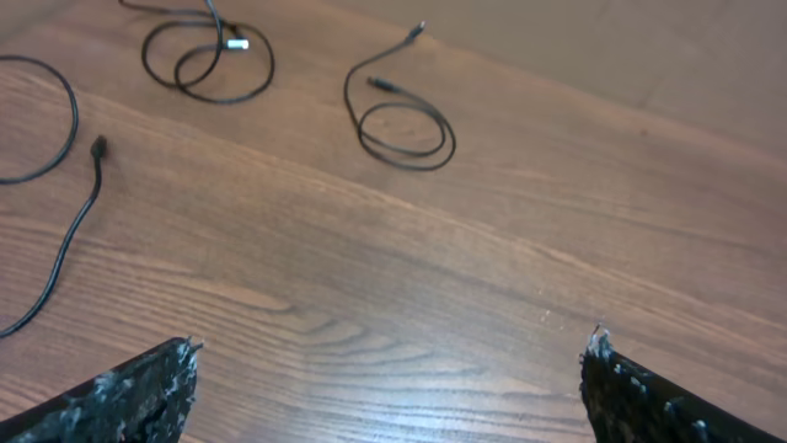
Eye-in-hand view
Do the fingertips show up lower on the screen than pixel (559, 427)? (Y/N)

N.

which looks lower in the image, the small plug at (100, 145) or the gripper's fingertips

In the image, the gripper's fingertips appear lower than the small plug at (100, 145).

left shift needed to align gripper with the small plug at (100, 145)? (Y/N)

Y

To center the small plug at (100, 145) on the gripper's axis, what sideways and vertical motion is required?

It's 11.7 inches left and 1.3 inches down in the gripper's frame.

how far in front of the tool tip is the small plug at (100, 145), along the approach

12.6 inches or so.

